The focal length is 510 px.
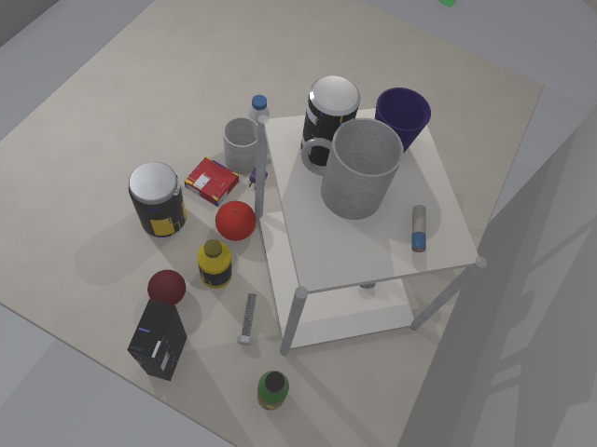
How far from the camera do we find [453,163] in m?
1.15

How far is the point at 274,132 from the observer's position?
0.76 meters

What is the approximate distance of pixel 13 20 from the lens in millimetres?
2210

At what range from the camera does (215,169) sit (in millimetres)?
1052

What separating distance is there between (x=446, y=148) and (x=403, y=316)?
43.5 centimetres

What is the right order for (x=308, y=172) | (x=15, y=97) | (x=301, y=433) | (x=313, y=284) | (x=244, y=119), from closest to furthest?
(x=313, y=284)
(x=308, y=172)
(x=301, y=433)
(x=244, y=119)
(x=15, y=97)

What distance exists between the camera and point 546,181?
1.39m

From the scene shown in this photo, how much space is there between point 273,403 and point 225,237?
33.1 cm

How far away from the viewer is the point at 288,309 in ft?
3.10

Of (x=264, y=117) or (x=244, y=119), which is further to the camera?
(x=244, y=119)

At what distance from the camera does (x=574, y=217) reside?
1035 millimetres

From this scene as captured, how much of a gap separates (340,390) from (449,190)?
0.41m

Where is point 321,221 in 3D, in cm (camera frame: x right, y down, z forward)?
(3.1, -0.3, 69.3)

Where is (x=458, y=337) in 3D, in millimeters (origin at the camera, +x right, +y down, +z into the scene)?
(460, 328, 1444)

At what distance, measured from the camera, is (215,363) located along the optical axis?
35.36 inches

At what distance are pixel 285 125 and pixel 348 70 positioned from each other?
1.843 feet

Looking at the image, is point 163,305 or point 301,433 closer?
point 163,305

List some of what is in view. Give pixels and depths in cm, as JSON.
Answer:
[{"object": "jar", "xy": [158, 198], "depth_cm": 87.7}, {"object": "box", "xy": [159, 340], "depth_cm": 73.2}, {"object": "can", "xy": [328, 113], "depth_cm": 62.9}, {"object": "battery", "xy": [419, 228], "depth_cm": 68.2}]
